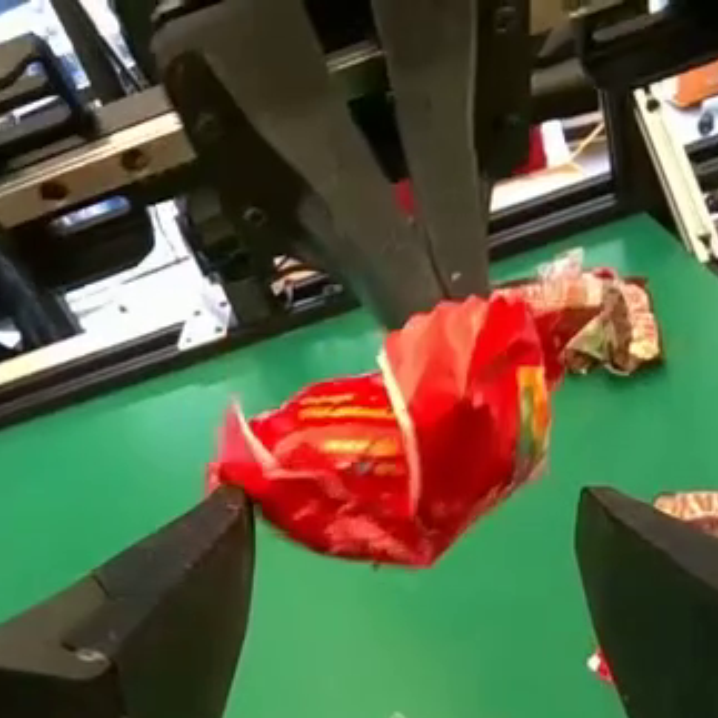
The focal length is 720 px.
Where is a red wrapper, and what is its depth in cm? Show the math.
Pixel: (390, 452)
Endpoints: (267, 519), (544, 377)
Span in the image = √((544 − 267)² + (519 − 377)²) = 311 px
Physical span ≈ 4.2 cm
Distance = focal length × physical span ÷ span in the image = 720 × 4.2 ÷ 311 = 9.7 cm
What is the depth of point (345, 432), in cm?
9.9
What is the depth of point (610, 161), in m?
0.609
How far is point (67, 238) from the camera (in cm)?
18.3
